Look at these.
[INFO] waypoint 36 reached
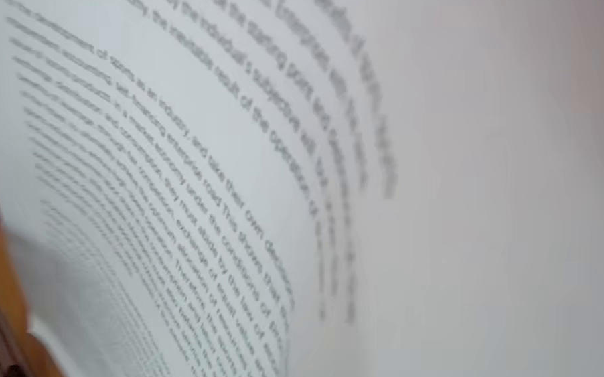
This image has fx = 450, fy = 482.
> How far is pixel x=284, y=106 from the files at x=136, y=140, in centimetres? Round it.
The segment joining pixel x=284, y=106 and the files at x=136, y=140 has a length of 6 centimeters.
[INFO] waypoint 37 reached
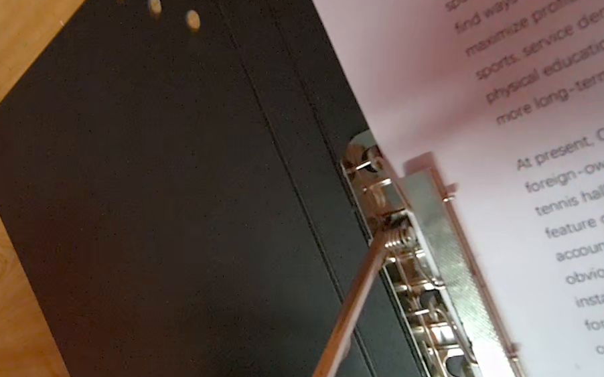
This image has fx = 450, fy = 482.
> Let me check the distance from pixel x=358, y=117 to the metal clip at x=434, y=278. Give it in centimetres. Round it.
Measured in 3D, the distance from pixel x=358, y=117 to the metal clip at x=434, y=278 is 6 centimeters.
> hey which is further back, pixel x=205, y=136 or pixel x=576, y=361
Comparing pixel x=576, y=361 and pixel x=205, y=136, the more distant object is pixel x=205, y=136.
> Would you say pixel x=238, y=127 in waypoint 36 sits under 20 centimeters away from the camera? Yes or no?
yes
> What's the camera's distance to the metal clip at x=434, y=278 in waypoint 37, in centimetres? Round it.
The z-distance from the camera to the metal clip at x=434, y=278 in waypoint 37 is 15 centimeters.
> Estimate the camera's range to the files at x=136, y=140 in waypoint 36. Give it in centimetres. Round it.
From where the picture was taken, the files at x=136, y=140 in waypoint 36 is about 12 centimeters away.
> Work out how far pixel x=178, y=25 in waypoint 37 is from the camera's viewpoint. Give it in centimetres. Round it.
The camera is separated from pixel x=178, y=25 in waypoint 37 by 18 centimeters.
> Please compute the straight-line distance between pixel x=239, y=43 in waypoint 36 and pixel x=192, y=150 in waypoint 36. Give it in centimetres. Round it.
The distance from pixel x=239, y=43 in waypoint 36 to pixel x=192, y=150 in waypoint 36 is 3 centimeters.
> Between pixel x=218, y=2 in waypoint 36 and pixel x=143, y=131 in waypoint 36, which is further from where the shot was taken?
Comparing pixel x=218, y=2 in waypoint 36 and pixel x=143, y=131 in waypoint 36, the more distant object is pixel x=143, y=131 in waypoint 36.
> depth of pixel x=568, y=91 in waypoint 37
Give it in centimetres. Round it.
From the lens, pixel x=568, y=91 in waypoint 37 is about 12 centimeters away.
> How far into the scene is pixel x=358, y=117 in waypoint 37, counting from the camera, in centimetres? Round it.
The estimated depth of pixel x=358, y=117 in waypoint 37 from the camera is 15 centimeters.
